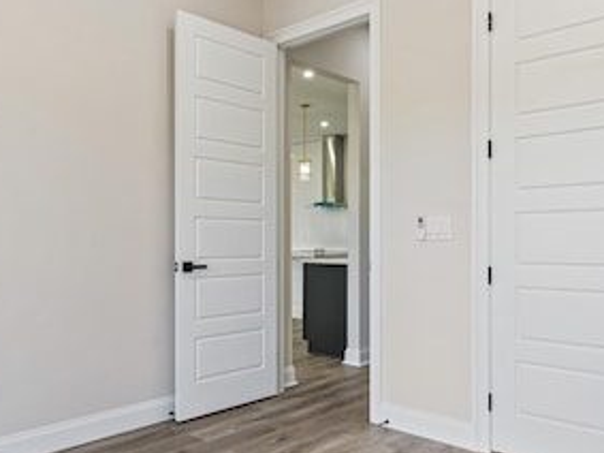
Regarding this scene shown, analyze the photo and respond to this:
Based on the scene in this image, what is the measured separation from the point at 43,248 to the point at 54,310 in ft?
1.07

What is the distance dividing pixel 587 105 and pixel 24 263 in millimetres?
2788

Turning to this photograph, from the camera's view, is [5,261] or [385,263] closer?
[5,261]

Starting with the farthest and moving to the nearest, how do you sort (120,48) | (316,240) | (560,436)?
1. (316,240)
2. (120,48)
3. (560,436)

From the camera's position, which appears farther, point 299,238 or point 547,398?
point 299,238

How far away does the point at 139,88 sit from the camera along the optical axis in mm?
3363

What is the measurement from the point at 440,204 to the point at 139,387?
2.02 meters

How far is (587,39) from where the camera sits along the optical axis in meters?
2.58

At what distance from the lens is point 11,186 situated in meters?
2.81

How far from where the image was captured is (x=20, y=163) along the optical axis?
2848 millimetres

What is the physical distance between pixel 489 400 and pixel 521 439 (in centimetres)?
23

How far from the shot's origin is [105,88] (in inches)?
126

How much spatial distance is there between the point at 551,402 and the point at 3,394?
2634 millimetres

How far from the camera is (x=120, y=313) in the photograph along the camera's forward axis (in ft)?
10.6

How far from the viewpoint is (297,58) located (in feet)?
14.8

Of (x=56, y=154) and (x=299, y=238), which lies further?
(x=299, y=238)

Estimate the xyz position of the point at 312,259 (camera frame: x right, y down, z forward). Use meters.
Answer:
(0.12, 0.36, 6.07)

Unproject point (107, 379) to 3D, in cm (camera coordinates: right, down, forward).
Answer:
(-108, 86, 316)

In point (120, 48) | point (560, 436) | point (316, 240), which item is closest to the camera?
point (560, 436)

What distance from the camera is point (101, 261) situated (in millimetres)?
3163

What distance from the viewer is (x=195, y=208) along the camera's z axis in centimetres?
346

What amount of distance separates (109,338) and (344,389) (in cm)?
172

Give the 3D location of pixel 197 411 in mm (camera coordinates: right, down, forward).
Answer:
(-631, 1123, 3416)
